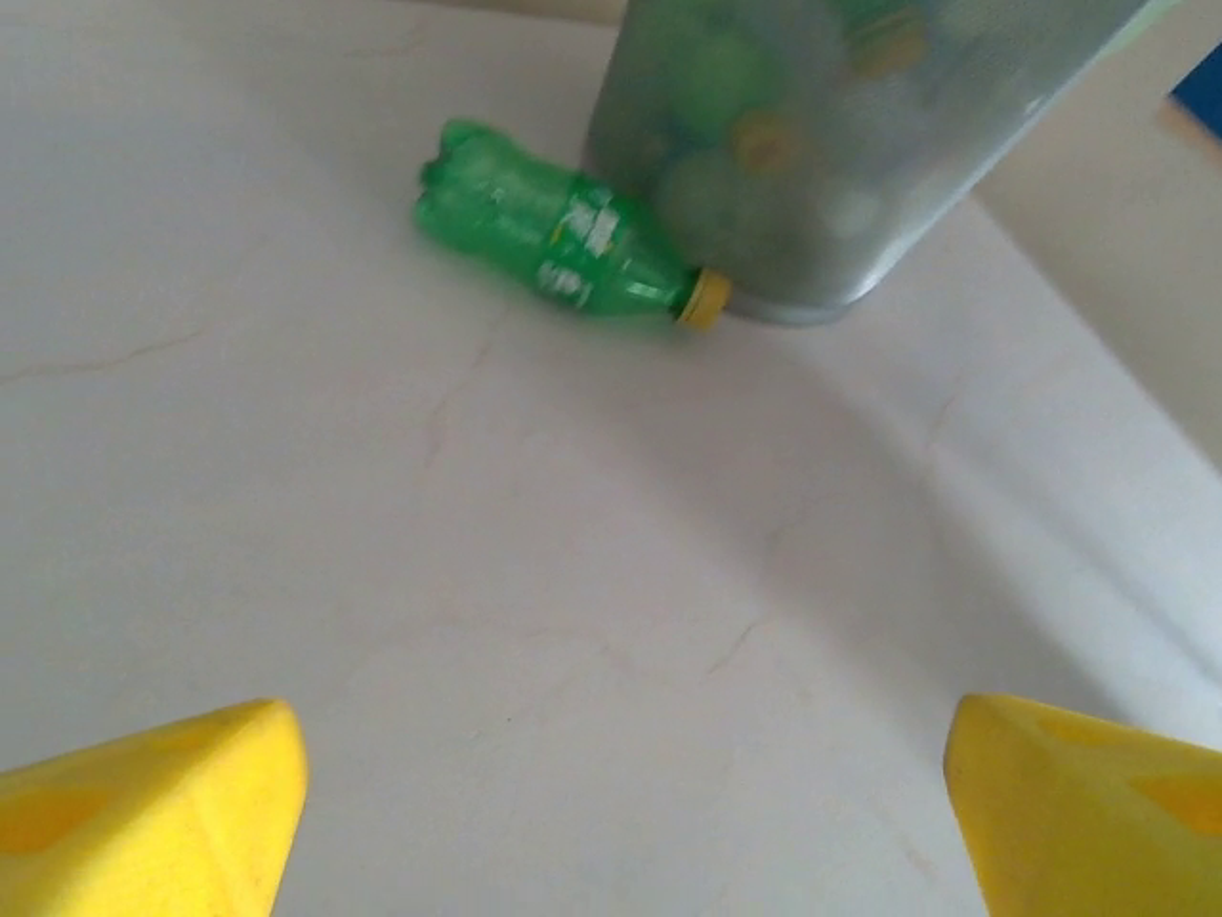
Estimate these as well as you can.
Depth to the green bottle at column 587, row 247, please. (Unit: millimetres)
358 mm from the camera.
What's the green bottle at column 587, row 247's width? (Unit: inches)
Somewhere near 2.4 in.
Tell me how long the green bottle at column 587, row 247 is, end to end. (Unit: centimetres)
That's around 15.9 cm.
